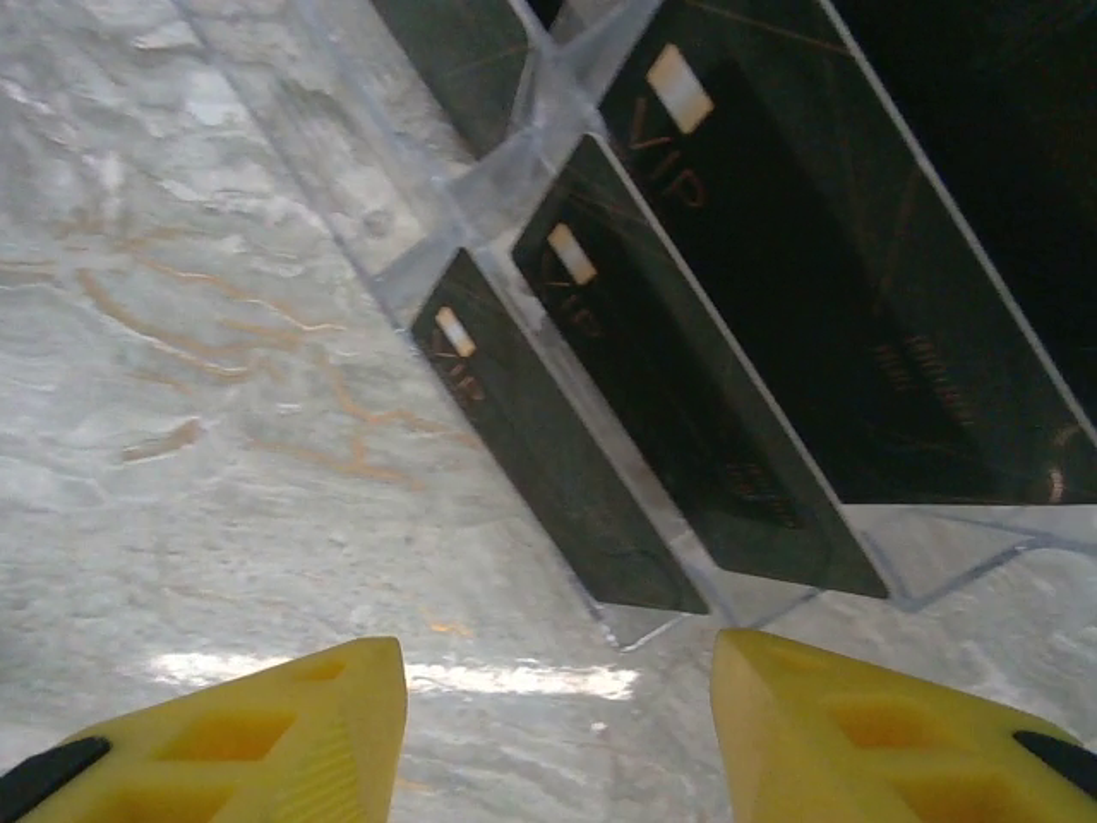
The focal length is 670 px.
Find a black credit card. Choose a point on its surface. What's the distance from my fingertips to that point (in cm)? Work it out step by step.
Where the fingertips would meet: at (558, 665), depth ≈ 9.3 cm
Black credit card: at (482, 355), depth ≈ 14.6 cm
Ahead = object depth - fingertip depth = 14.6 - 9.3 = 5.3 cm
Right of the fingertips ≈ -1.6 cm
Down from the fingertips ≈ -4.8 cm
Straight-line distance = √(ahead² + right² + down²) = √(5.3² + (-1.6)² + (-4.8)²) = 7.3 cm
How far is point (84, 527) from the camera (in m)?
0.18
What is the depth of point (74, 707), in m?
0.18
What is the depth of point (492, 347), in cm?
14.1
